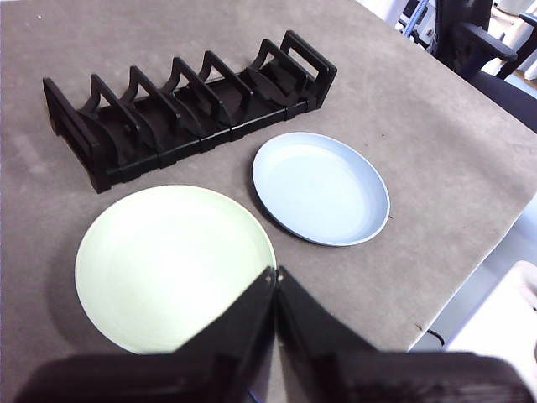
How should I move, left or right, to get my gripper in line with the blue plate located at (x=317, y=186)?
right
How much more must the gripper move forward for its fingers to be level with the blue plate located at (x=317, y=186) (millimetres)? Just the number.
406
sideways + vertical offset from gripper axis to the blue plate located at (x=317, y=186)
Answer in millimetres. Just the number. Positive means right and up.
(61, -99)
